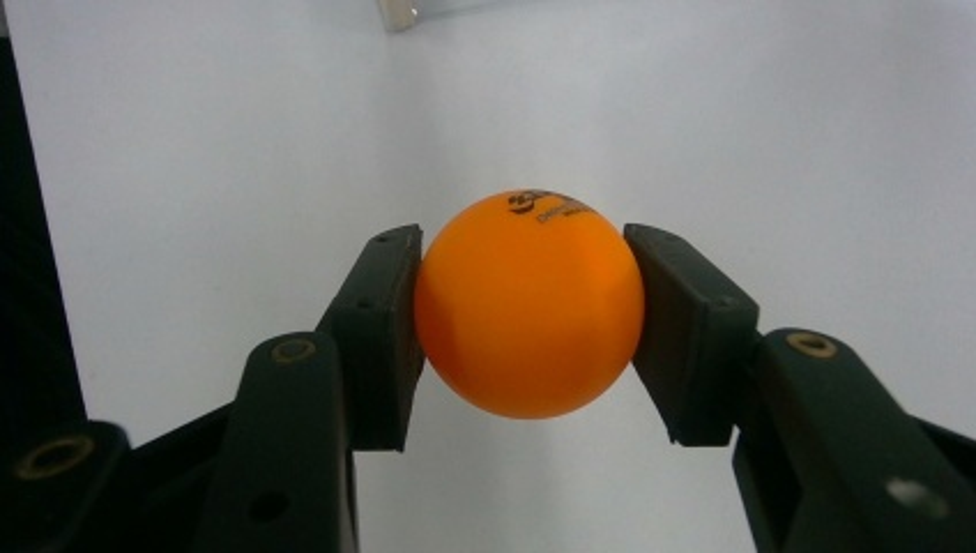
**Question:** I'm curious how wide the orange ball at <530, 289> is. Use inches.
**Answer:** Approximately 1.6 inches.

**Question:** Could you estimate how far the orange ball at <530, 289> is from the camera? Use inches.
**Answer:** Approximately 3.4 inches.

